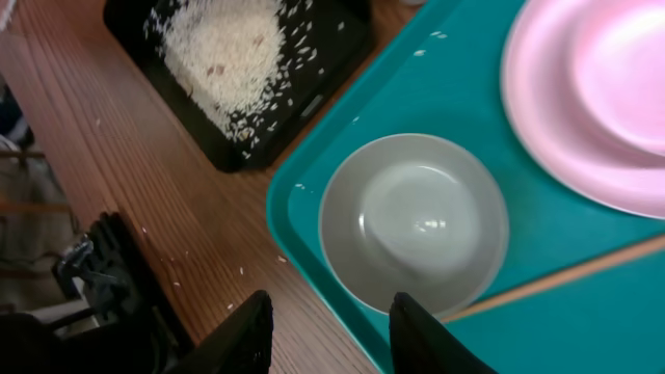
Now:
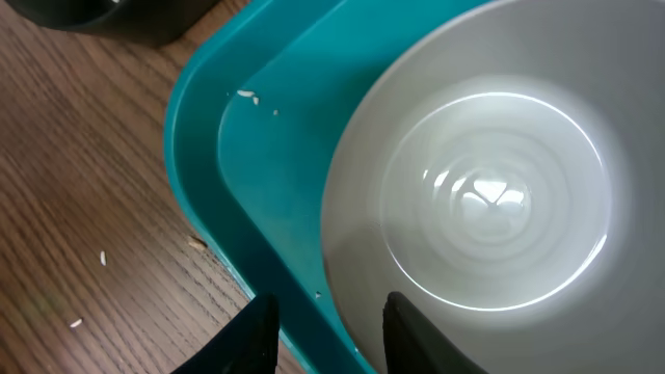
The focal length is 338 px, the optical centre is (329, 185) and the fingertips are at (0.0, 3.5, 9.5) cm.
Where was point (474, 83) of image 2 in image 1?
[397, 165]
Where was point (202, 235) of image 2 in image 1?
[285, 253]
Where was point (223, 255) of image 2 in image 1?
[296, 263]
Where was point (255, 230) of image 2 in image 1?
[309, 250]
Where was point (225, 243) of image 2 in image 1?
[294, 254]
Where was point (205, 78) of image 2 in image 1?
[280, 181]
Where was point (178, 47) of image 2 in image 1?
[270, 169]
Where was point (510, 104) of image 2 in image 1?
[418, 172]
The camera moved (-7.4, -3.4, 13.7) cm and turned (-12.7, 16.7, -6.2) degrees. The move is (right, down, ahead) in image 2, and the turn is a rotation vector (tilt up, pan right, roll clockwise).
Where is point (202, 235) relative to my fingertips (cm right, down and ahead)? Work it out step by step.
Match in image 1: (285, 253)
Lens distortion: small
Corrected for the turn = (285, 253) rotated by (12.7, -16.7, 6.2) degrees = (176, 168)
Shift in y = 168 - 235 = -67 px
Pixels from centre = 168 - 185 = -17 px
Depth = (focal length * move down - pixels from centre * move ahead) / shift = (338 * (-3.4) - (-17) * 13.7) / (-67) = (-1149.2 - (-232.9)) / (-67) = -916.3 / (-67) = 13.7 cm
Right of the camera = (x - centre x) * depth / focal length = (202 - 329) * 13.7 / 338 = -5.1 cm
Down from the camera = (y - centre y) * depth / focal length = (235 - 185) * 13.7 / 338 = 2.0 cm
Offset = (right, down, depth) - fingertips = (-5.1, 2.0, 13.7) - (0.0, 3.5, 9.5) = (-5.1, -1.5, 4.2) cm
Would the fingertips close on that exact spot? no
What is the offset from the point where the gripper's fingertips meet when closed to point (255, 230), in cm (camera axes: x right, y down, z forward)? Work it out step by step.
Match in image 1: (309, 250)
Lens distortion: small
Corrected for the turn = (309, 250) rotated by (12.7, -16.7, 6.2) degrees = (203, 167)
Shift in y = 167 - 230 = -63 px
Pixels from centre = 167 - 185 = -18 px
Depth = (focal length * move down - pixels from centre * move ahead) / shift = (338 * (-3.4) - (-18) * 13.7) / (-63) = (-1149.2 - (-246.6)) / (-63) = -902.6 / (-63) = 14.3 cm
Right of the camera = (x - centre x) * depth / focal length = (255 - 329) * 14.3 / 338 = -3.1 cm
Down from the camera = (y - centre y) * depth / focal length = (230 - 185) * 14.3 / 338 = 1.9 cm
Offset = (right, down, depth) - fingertips = (-3.1, 1.9, 14.3) - (0.0, 3.5, 9.5) = (-3.1, -1.6, 4.8) cm
Would the fingertips close on that exact spot? no
